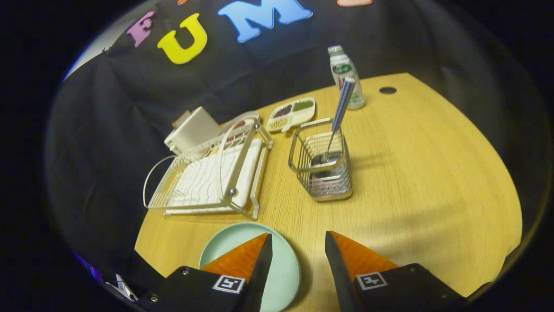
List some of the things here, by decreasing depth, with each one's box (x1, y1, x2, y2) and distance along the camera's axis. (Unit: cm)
1. white plastic container: [266, 97, 316, 133], 50.9 cm
2. white dish rack: [142, 117, 273, 220], 43.4 cm
3. white plastic bottle: [328, 45, 365, 109], 32.0 cm
4. blue handled utensil: [323, 77, 356, 162], 17.5 cm

